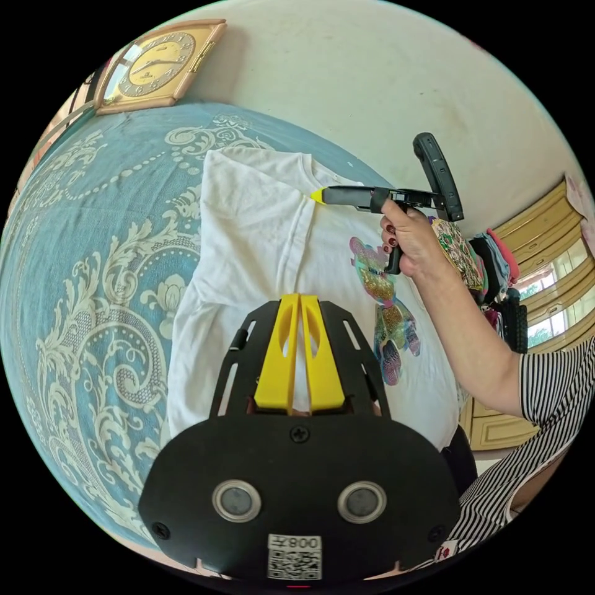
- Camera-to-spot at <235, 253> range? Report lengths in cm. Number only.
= 20.6
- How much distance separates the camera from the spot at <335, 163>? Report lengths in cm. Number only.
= 48.1
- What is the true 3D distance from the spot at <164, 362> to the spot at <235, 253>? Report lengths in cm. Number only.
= 15.2
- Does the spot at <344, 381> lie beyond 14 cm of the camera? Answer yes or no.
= no
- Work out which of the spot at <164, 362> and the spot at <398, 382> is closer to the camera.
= spot at <164, 362>
